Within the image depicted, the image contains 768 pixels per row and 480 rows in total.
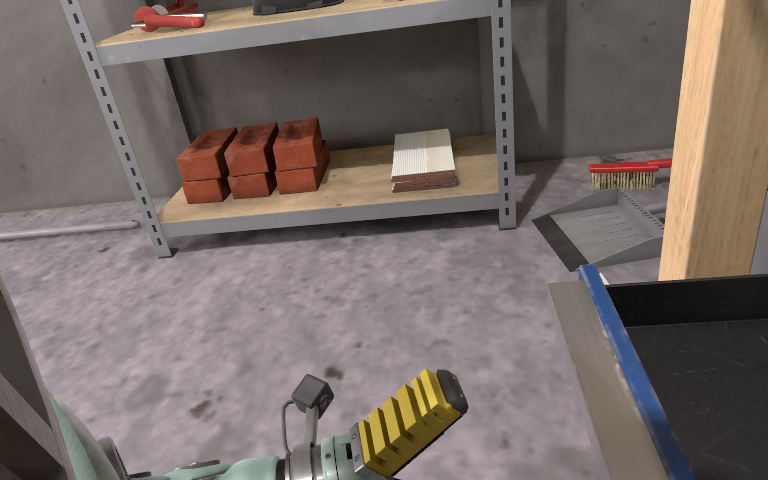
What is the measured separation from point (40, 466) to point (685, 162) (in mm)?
669

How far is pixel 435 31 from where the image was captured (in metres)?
1.522

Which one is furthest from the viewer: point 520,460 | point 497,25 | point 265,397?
point 497,25

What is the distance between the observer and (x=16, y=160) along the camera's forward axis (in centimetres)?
180.0

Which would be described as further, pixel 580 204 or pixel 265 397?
pixel 580 204

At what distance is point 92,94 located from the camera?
167.5 centimetres

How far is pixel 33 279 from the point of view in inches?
57.22

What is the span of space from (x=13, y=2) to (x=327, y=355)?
53.48 inches

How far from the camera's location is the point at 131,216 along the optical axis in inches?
68.03

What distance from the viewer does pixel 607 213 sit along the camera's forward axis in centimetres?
134.8

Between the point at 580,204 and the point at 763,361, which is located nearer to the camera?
the point at 763,361

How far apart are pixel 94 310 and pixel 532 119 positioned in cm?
123.1

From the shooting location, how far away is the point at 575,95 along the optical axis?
1578mm

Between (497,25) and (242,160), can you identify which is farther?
(242,160)

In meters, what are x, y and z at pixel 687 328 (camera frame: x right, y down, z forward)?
(0.299, 0.087, 0.562)

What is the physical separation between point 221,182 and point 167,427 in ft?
2.300

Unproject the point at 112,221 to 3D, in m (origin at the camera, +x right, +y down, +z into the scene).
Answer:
(-0.816, -0.056, 1.714)

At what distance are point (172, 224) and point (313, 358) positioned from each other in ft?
1.965

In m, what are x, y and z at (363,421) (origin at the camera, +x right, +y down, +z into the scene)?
(-0.014, 0.123, 0.386)

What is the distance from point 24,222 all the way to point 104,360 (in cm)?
95.1

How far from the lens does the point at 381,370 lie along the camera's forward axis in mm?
984

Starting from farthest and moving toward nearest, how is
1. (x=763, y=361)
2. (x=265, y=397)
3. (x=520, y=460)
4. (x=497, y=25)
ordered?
(x=497, y=25) → (x=265, y=397) → (x=520, y=460) → (x=763, y=361)

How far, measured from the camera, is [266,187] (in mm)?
1446
